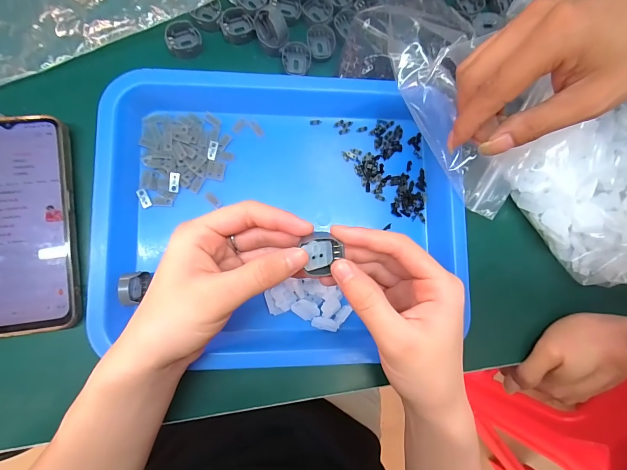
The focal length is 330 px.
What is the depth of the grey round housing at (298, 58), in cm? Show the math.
Edge pixels: (296, 41), (296, 75)
Physical size ~ 3.0 cm
Apparent size = 75 - 41 = 34 px
Depth = focal length * physical size / apparent size = 330 * 3.0 / 34 = 29.1 cm
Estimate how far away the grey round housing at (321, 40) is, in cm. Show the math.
Edge pixels: (321, 24), (321, 60)
Physical size ~ 3.3 cm
Apparent size = 60 - 24 = 36 px
Depth = focal length * physical size / apparent size = 330 * 3.3 / 36 = 30.2 cm
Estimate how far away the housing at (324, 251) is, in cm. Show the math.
Edge pixels: (322, 231), (322, 277)
Physical size ~ 2.8 cm
Apparent size = 277 - 231 = 46 px
Depth = focal length * physical size / apparent size = 330 * 2.8 / 46 = 20.1 cm
